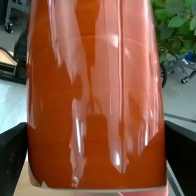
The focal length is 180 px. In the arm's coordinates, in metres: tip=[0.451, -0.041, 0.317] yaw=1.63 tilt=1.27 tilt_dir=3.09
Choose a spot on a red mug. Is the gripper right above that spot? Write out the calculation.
Red mug: at (96, 93)
Where the gripper would land: (91, 128)
Gap right in the picture ≈ -0.014 m (measured in the arm's xy plane; from this camera angle, the point appears right of the landing spot)
Gap up in the picture ≈ -0.014 m (measured in the arm's xy plane; from this camera angle, the point appears above the landing spot)
Picture right, in the arm's axes = (cos(yaw), sin(yaw)) = (cos(1.63), sin(1.63)) = (-0.059, 0.998)
Picture up, in the arm's axes = (-sin(yaw), cos(yaw)) = (-0.998, -0.059)
Move = gap right · picture right + gap up · picture up = -0.014 · (-0.059, 0.998) + (-0.014) · (-0.998, -0.059) = (0.015, -0.013) m
Goal = tip + move = (0.451, -0.041) + (0.015, -0.013) = (0.466, -0.054) m
Distance to move = √(0.015² + (-0.013)²) = 0.01985 m
Lined up (within 0.02 m)? 0.01985 < 0.02, so yes
